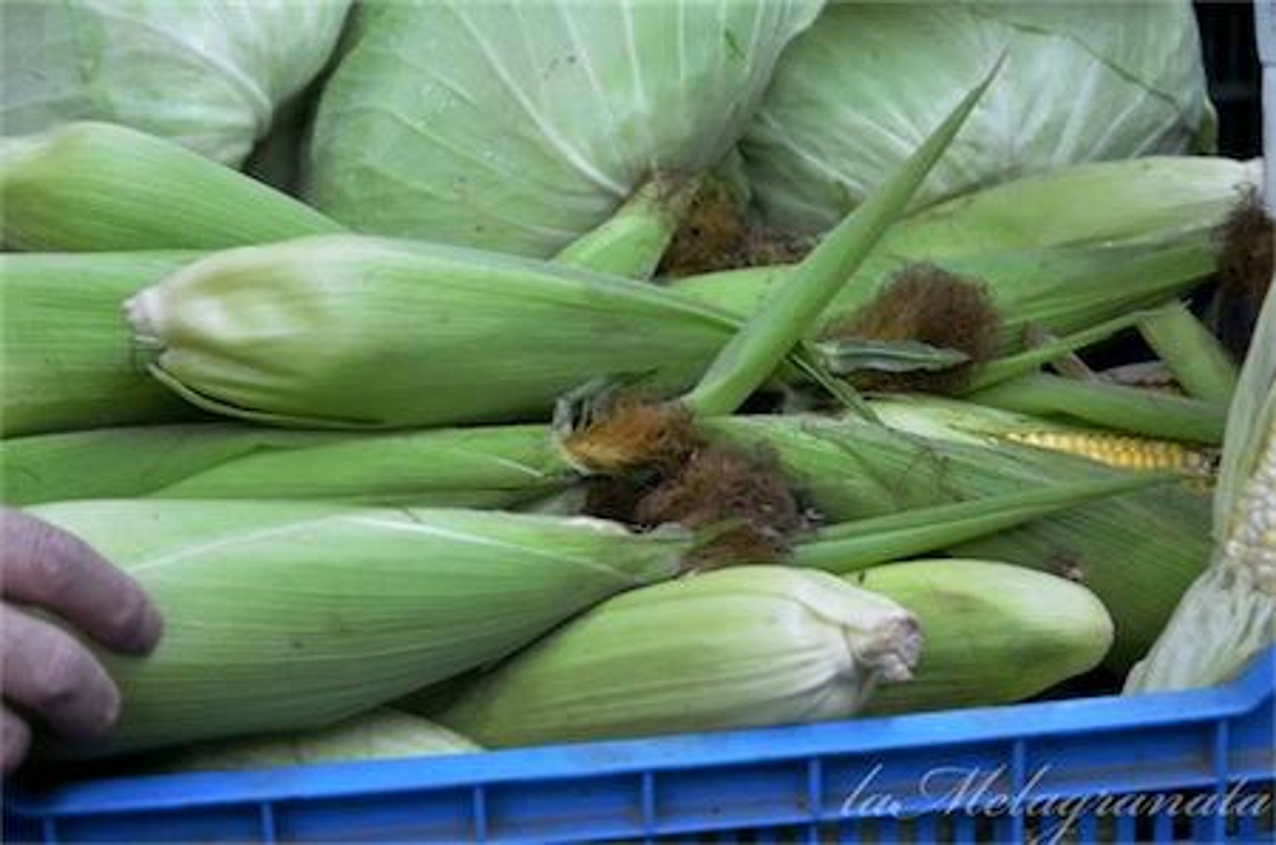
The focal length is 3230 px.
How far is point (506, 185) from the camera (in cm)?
129.5
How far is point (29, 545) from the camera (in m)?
0.94
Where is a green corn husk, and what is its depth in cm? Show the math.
Position in the image: (333, 605)
Endpoints: (100, 656), (690, 548)
Span in the image = √((690 - 100)² + (656 - 548)²) = 600 px
Actual span ≈ 19.0 cm
Distance from the camera = focal length × actual span / span in the image = 3230 × 19.0 / 600 = 102.3 cm
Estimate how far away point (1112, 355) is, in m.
1.37
